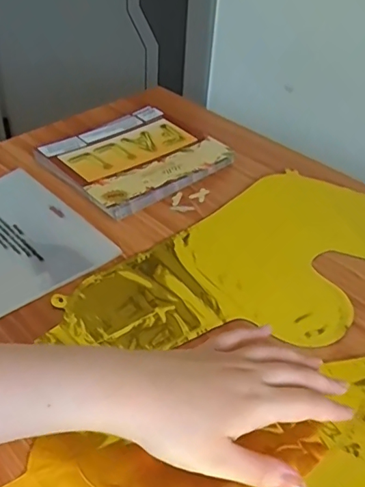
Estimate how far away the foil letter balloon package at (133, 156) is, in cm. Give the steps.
Edge pixels: (35, 151), (232, 161)
Real span ≈ 24.7 cm
Apparent span = √((232 − 35)² + (161 − 151)²) = 197 px
Focal length ≈ 500 px
Depth = focal length × real span / apparent span = 500 × 24.7 / 197 = 62.7 cm
